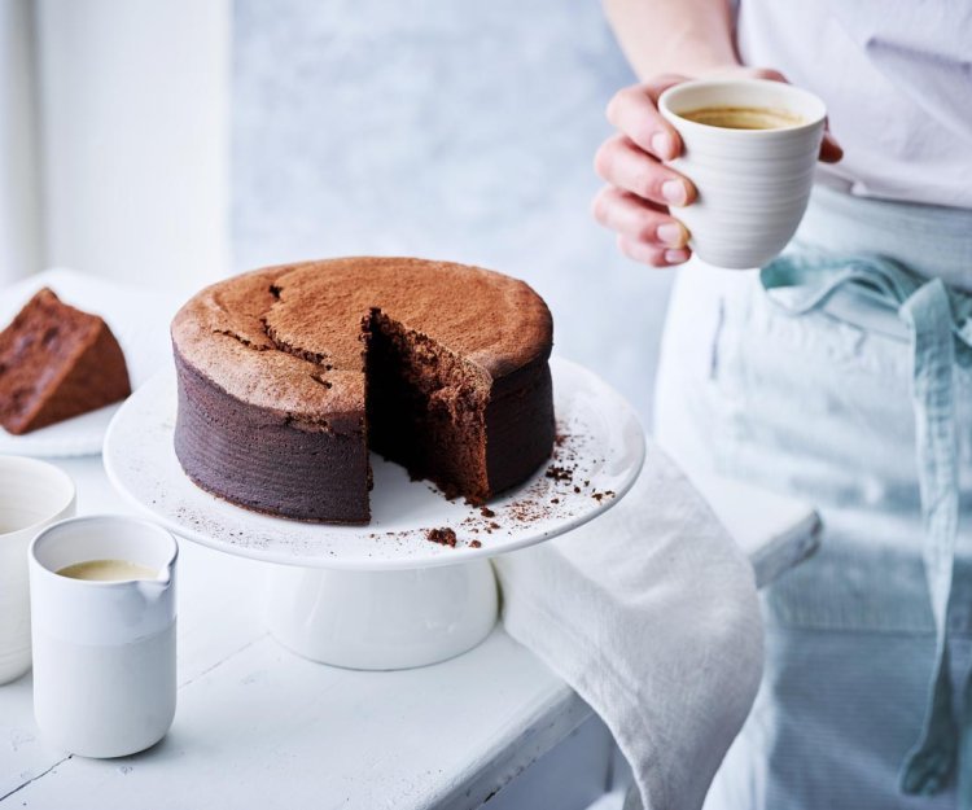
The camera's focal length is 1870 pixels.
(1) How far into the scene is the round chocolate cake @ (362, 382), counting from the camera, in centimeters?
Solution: 96.7 cm
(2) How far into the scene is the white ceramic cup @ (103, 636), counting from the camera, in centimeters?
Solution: 85.8 cm
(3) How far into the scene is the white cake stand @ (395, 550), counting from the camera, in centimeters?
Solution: 91.3 cm
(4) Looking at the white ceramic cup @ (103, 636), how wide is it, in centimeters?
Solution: 6.4 cm
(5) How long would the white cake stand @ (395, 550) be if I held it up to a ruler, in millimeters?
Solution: 257 mm
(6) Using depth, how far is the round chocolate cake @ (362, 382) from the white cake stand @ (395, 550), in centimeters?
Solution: 10.0 cm
